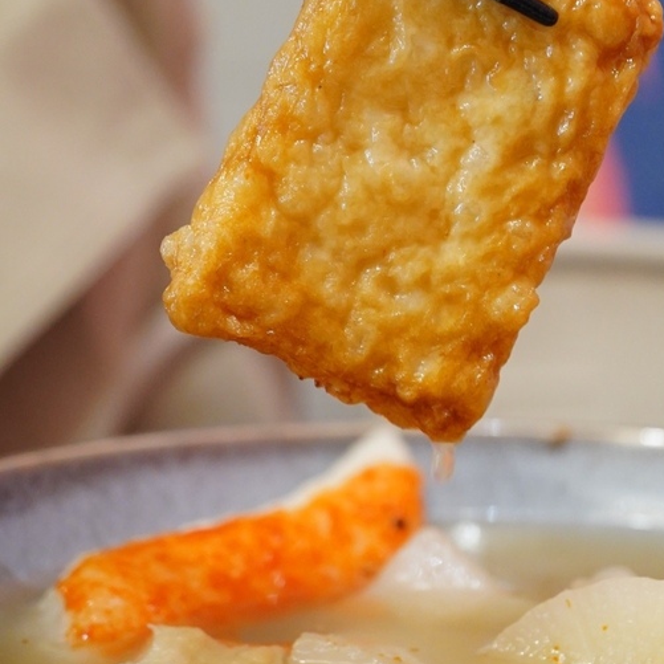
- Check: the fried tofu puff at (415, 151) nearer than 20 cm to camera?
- No
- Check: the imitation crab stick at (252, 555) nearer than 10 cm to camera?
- No
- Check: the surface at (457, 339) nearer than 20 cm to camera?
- No
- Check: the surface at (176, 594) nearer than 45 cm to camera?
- Yes
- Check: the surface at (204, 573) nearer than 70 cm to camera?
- Yes
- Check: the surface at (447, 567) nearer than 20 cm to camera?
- No
